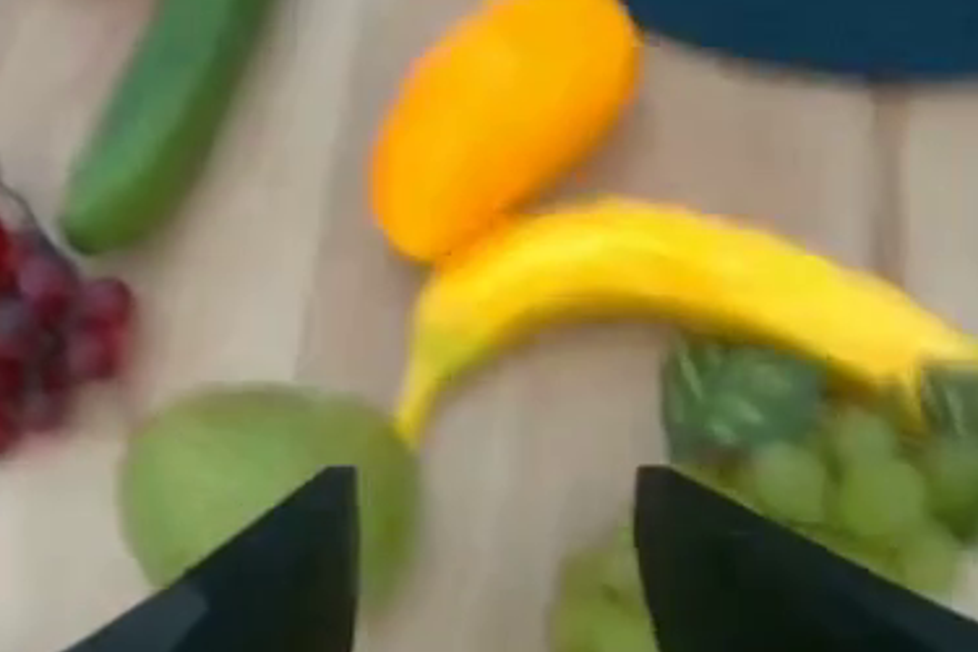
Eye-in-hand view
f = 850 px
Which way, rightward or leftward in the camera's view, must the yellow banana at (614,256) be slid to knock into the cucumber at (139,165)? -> leftward
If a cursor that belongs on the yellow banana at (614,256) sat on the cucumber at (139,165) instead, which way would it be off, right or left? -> left
